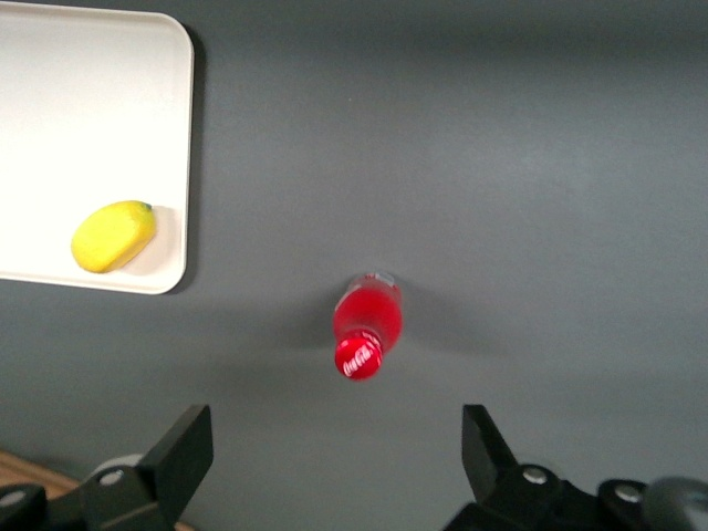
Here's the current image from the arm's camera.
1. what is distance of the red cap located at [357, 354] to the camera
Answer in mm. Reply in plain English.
The depth of the red cap located at [357, 354] is 247 mm.
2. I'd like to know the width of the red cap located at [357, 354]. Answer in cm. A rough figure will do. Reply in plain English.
A gripper closing on the red cap located at [357, 354] needs an opening of about 3 cm.
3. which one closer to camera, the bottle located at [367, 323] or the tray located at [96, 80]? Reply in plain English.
From the camera's viewpoint, the closer of the bottle located at [367, 323] and the tray located at [96, 80] is the bottle.
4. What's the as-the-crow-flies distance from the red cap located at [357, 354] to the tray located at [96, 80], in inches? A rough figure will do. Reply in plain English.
A string stretched from the red cap located at [357, 354] to the tray located at [96, 80] would measure 15 in.
